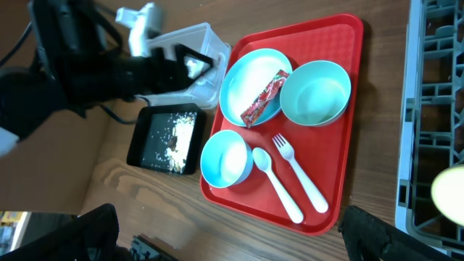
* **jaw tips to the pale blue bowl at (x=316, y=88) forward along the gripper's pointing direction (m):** 0.367
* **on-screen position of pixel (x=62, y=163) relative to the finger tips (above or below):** above
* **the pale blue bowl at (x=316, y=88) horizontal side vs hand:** right
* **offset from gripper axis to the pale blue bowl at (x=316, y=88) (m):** right: 0.162; down: 0.041
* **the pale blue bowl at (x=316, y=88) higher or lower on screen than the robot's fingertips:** higher
